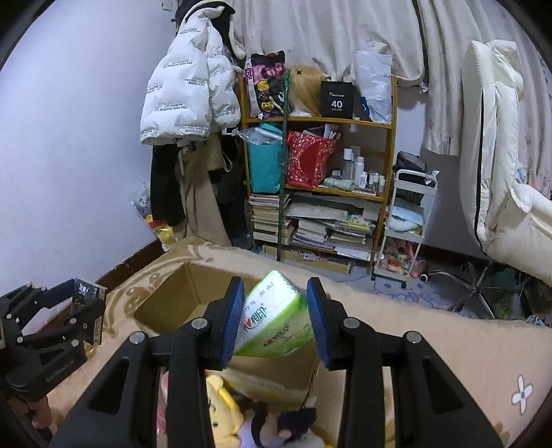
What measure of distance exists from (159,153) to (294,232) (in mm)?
814

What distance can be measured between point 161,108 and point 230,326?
0.867 meters

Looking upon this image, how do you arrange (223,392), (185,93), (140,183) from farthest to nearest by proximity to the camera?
(140,183), (185,93), (223,392)

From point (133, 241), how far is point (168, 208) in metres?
0.388

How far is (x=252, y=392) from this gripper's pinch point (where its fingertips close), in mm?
190

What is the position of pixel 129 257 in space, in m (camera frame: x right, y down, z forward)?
(-0.913, 0.184, 1.108)

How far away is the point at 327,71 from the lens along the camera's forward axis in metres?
0.815

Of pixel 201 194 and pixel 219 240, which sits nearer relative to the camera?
pixel 201 194

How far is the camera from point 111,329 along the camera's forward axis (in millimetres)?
318

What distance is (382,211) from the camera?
87.5cm

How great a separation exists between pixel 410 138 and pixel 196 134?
103.7cm

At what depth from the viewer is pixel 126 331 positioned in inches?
12.39

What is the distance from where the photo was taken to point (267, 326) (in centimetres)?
10.4

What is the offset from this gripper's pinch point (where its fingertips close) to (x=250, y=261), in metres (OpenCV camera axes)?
(-0.064, 0.047, 0.409)

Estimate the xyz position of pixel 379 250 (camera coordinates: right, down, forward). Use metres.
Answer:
(0.523, 0.110, 0.974)

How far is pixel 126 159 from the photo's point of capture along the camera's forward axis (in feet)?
3.121

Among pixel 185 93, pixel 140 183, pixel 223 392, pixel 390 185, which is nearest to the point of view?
pixel 223 392

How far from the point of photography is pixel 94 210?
843mm

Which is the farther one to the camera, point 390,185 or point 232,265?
point 390,185

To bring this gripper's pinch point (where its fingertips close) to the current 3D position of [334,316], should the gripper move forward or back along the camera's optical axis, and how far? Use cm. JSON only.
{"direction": "back", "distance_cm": 4.6}

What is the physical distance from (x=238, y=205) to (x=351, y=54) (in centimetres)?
101.6

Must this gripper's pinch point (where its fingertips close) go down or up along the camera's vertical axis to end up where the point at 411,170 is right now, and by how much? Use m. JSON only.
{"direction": "up", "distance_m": 0.271}

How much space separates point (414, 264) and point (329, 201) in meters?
0.629

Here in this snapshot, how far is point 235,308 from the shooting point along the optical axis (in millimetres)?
92

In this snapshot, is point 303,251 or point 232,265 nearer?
point 232,265

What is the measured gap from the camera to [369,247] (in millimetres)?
1012

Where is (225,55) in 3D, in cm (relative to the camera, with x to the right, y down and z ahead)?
(-23.8, -83.9, 75.9)
